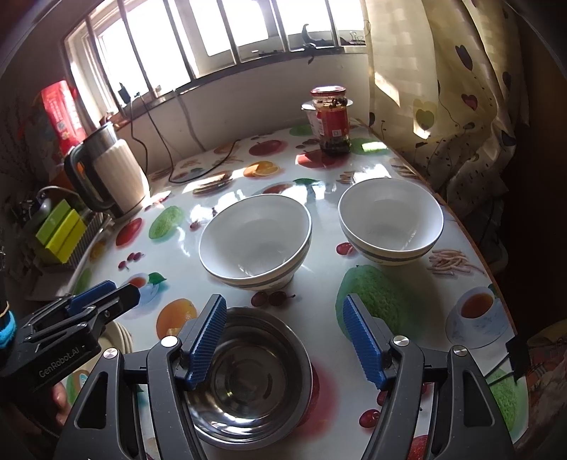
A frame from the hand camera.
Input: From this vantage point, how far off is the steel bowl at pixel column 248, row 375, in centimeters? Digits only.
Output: 17.6
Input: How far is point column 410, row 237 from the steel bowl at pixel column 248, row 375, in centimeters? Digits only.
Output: 22.6
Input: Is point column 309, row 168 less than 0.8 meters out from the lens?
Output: Yes
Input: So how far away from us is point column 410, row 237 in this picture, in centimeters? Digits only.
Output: 21.8
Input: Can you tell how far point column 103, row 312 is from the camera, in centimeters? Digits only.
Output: 10.7
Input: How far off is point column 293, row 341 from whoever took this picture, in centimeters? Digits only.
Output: 15.7
